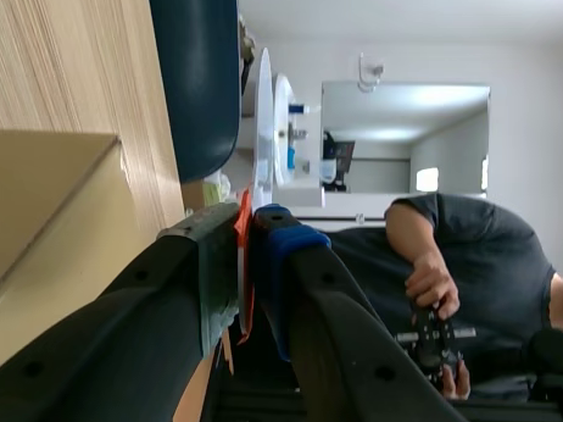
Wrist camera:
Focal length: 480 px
What's the camera's distance to the person at pixel (470, 275)?
A) 43 inches B) 168 inches C) 85 inches

A

Which object lies further away from the lens, the spot at (324, 81) or the spot at (541, 360)?
A) the spot at (324, 81) B) the spot at (541, 360)

A

For this photo, is the spot at (527, 3) or the spot at (364, 407) closer to the camera?
A) the spot at (364, 407) B) the spot at (527, 3)

A

Camera-to-spot at (180, 127) range?
A) 24 inches B) 71 inches C) 122 inches D) 41 inches

A

What's the range from the camera to the spot at (279, 381)?
A) 232 inches B) 72 inches C) 129 inches D) 40 inches

D

In the actual world, the person at pixel (470, 275) is how far from the spot at (364, 407)?
A) 90 inches B) 45 inches C) 22 inches D) 182 inches

B

